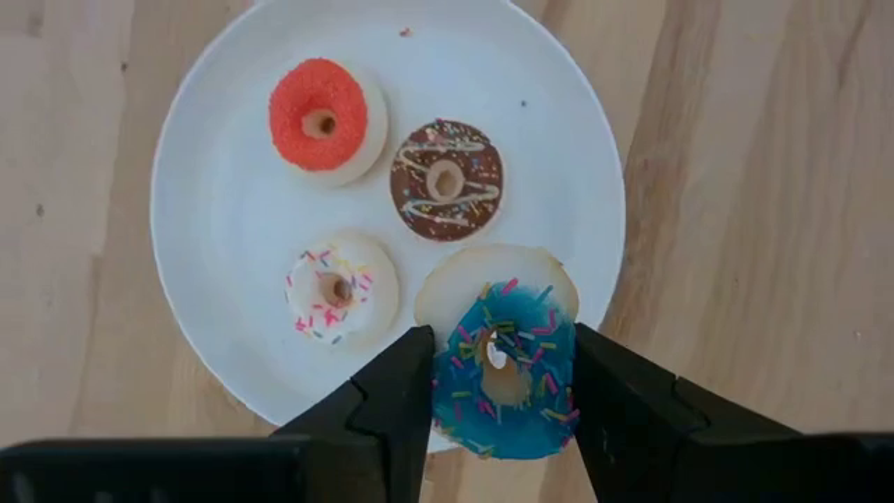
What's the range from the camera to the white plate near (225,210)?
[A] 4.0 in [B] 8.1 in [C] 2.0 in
[B] 8.1 in
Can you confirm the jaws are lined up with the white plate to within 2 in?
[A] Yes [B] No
[B] No
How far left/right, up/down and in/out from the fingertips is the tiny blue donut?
right: 0.0 in / down: 0.0 in / back: 0.6 in
